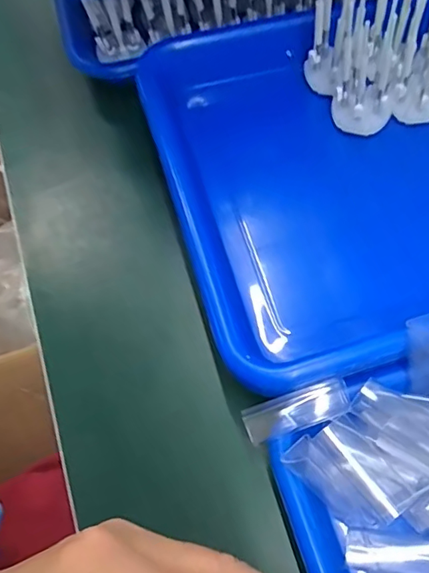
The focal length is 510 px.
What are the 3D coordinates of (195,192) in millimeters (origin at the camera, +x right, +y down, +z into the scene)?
(-6, -54, 343)

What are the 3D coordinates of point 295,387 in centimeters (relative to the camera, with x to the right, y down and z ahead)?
(4.3, 5.4, 25.5)

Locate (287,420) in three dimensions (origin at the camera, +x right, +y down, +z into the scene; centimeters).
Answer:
(4.0, 7.1, 25.7)

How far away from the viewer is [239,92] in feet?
1.267

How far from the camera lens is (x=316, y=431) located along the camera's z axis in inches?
9.85

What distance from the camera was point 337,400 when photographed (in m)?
0.262

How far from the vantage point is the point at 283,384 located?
0.255 meters

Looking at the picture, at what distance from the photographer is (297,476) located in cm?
24.6

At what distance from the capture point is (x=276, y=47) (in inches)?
14.94

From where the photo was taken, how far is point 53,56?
0.875 metres

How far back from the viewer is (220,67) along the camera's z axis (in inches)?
15.07

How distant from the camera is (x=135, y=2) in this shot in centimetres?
44.1
